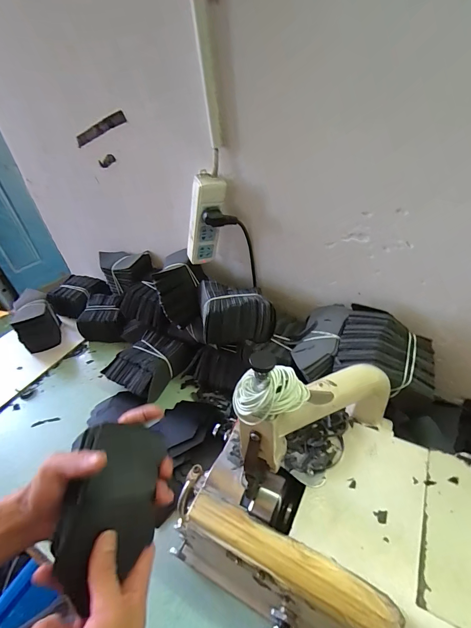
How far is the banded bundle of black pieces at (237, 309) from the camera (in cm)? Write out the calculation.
Edges: (200, 313), (276, 313)
True size ≈ 14.3 cm
Size in the image = 276 - 200 = 76 px
Focal length ≈ 320 px
Depth = focal length · true size / size in the image = 320 · 14.3 / 76 = 60.2 cm
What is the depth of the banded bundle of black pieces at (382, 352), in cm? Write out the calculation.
Edges: (340, 334), (435, 386)
True size ≈ 16.4 cm
Size in the image = √((435 - 340)² + (386 - 334)²) = 108 px
Depth = focal length · true size / size in the image = 320 · 16.4 / 108 = 48.6 cm
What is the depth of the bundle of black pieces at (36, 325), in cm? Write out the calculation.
Edges: (25, 290), (56, 347)
True size ≈ 16.7 cm
Size in the image = √((56 - 25)² + (347 - 290)²) = 65 px
Depth = focal length · true size / size in the image = 320 · 16.7 / 65 = 82.2 cm
